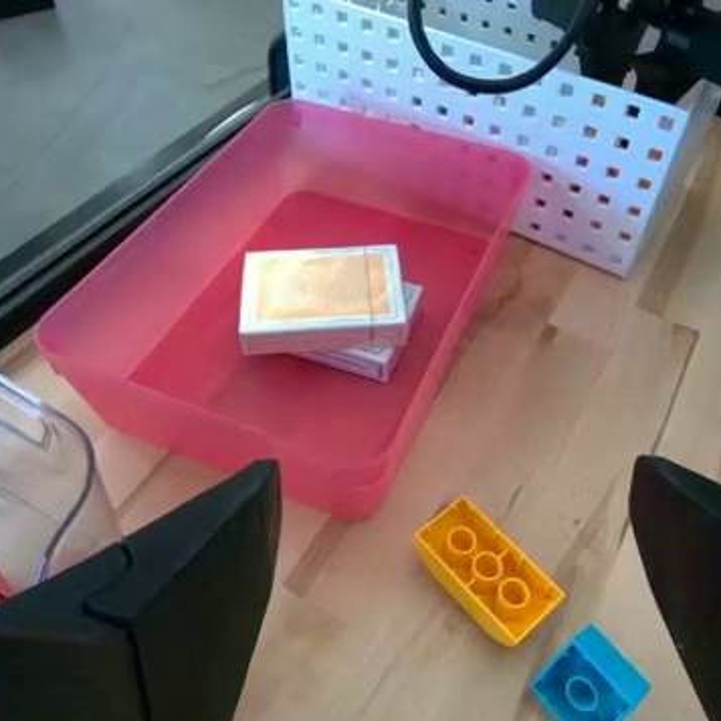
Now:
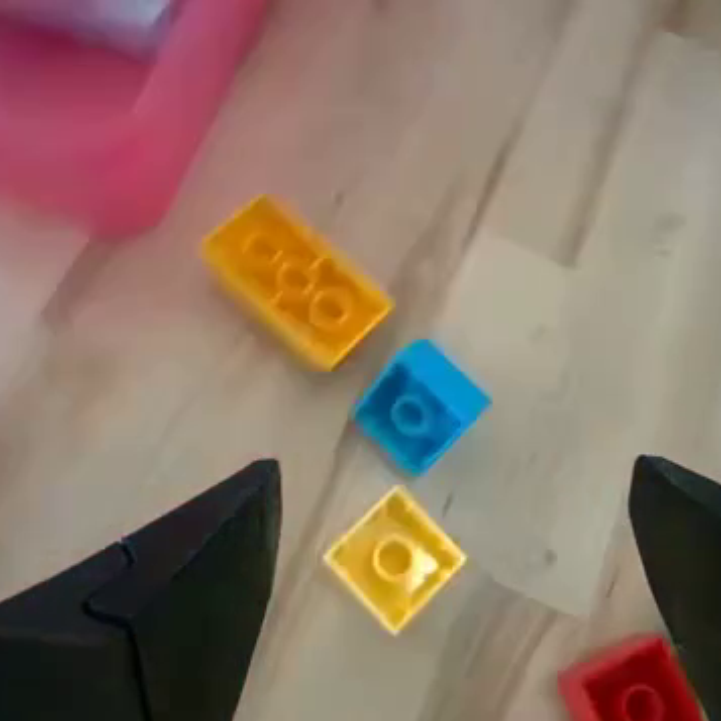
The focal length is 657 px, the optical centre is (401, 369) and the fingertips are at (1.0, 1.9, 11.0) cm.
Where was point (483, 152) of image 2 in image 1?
[628, 462]
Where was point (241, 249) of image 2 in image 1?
[445, 540]
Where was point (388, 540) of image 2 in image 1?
out of view
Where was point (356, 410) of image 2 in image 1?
[534, 683]
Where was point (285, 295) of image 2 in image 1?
[478, 581]
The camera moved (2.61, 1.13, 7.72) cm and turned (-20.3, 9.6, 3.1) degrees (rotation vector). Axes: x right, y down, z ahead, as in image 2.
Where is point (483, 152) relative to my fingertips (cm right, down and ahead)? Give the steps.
Same point in image 1: (628, 462)
Lens distortion: small
Without the rotation = (628, 462) rotated by (20.3, -9.6, -3.1) degrees = (510, 218)
Shift in y = 218 − 152 = 66 px
Pixels from centre = 218 − 369 = -151 px
Depth = (focal length × move down − pixels from centre × move ahead) / shift = (657 × 1.13 − (-151) × 7.72) / 66 = (742.41 − (-1165.72)) / 66 = 1908.13 / 66 = 28.9 cm
Right of the camera = (x − centre x) × depth / focal length = (483 − 401) × 28.9 / 657 = 3.6 cm
Down from the camera = (y − centre y) × depth / focal length = (152 − 369) × 28.9 / 657 = -9.5 cm
From the fingertips = (right, down, depth) − fingertips = (3.6, -9.5, 28.9) − (1.0, 1.9, 11.0) = (2.6, -11.4, 17.9) cm
If I closed now, would that point be between the fingertips? no
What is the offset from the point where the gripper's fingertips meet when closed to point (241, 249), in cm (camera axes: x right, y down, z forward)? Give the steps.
Same point in image 1: (445, 540)
Lens distortion: small
Without the rotation = (445, 540) rotated by (20.3, -9.6, -3.1) degrees = (337, 303)
Shift in x = 337 − 241 = 96 px
Pixels from centre = 337 − 401 = -64 px
Depth = (focal length × move right − pixels from centre × move ahead) / shift = (657 × 2.61 − (-64) × 7.72) / 96 = (1714.77 − (-494.08)) / 96 = 2208.85 / 96 = 23.0 cm
Right of the camera = (x − centre x) × depth / focal length = (241 − 401) × 23.0 / 657 = -5.6 cm
Down from the camera = (y − centre y) × depth / focal length = (249 − 369) × 23.0 / 657 = -4.2 cm
From the fingertips = (right, down, depth) − fingertips = (-5.6, -4.2, 23.0) − (1.0, 1.9, 11.0) = (-6.6, -6.1, 12.0) cm
If I closed now, would that point be between the fingertips? no
